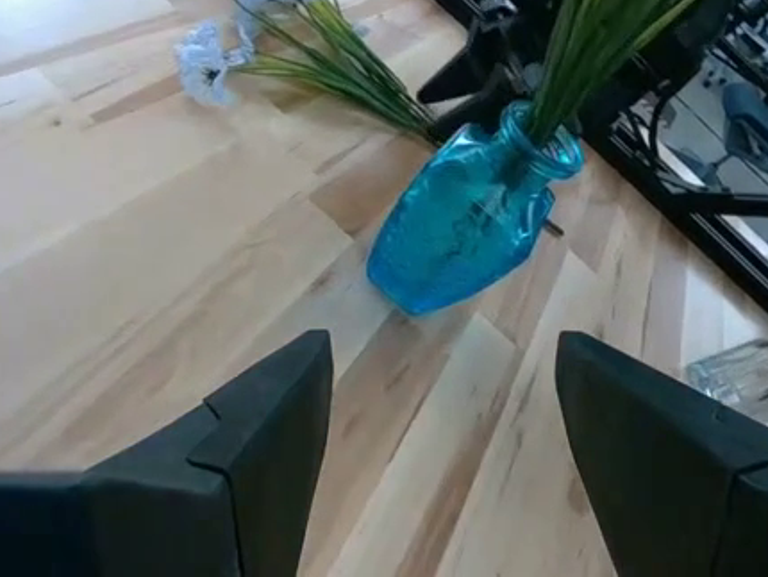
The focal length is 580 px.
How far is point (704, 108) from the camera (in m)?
3.09
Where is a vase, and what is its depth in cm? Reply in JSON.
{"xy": [468, 217], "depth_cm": 28.4}
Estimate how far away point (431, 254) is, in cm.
30.2
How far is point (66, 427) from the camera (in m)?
0.22
